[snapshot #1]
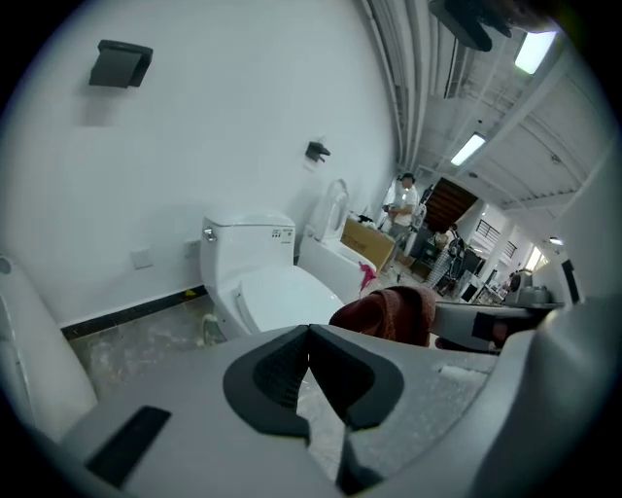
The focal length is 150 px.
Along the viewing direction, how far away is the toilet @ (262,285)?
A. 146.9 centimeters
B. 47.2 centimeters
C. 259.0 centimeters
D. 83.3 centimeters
B. 47.2 centimeters
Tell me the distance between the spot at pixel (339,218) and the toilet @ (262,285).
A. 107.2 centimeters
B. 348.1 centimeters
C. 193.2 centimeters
A. 107.2 centimeters
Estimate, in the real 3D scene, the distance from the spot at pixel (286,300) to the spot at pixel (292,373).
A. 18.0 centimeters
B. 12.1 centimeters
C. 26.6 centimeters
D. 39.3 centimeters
D. 39.3 centimeters
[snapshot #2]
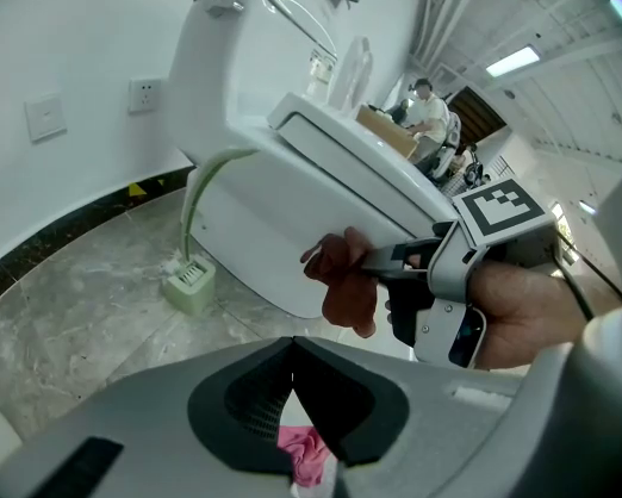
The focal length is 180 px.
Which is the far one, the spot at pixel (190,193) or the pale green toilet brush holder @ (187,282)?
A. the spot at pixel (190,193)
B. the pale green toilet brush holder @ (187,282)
B. the pale green toilet brush holder @ (187,282)
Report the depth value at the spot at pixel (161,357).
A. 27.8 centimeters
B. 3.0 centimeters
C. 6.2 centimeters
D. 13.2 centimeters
A. 27.8 centimeters
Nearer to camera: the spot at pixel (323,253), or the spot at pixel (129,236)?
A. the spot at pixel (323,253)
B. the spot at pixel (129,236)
A. the spot at pixel (323,253)
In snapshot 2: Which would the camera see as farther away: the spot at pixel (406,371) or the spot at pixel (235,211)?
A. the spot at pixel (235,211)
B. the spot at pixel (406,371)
A. the spot at pixel (235,211)
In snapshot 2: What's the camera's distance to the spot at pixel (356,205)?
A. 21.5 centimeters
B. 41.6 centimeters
A. 21.5 centimeters
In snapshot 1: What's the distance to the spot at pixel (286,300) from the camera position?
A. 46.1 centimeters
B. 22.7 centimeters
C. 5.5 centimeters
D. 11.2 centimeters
A. 46.1 centimeters
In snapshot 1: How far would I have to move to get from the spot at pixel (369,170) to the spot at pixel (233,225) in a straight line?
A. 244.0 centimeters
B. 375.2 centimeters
A. 244.0 centimeters
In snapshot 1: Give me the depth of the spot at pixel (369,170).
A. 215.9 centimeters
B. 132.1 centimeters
A. 215.9 centimeters
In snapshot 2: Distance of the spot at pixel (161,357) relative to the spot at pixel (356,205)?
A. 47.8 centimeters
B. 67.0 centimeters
A. 47.8 centimeters
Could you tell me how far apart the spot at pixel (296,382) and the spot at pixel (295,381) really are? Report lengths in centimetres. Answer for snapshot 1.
0.3 centimeters
